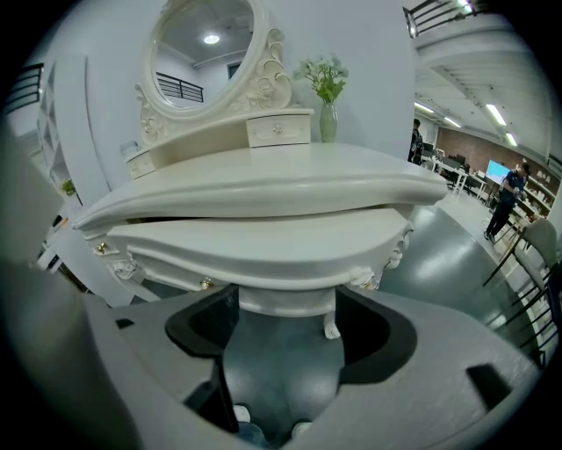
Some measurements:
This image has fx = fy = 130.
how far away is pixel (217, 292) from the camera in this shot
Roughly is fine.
I'd estimate 70 mm.

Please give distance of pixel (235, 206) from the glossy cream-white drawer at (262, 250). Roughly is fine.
Roughly 39 mm in a straight line.

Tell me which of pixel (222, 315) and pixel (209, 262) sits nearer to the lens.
Pixel (222, 315) is in front.

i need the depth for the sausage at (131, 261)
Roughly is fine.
The camera can't see the sausage from here.

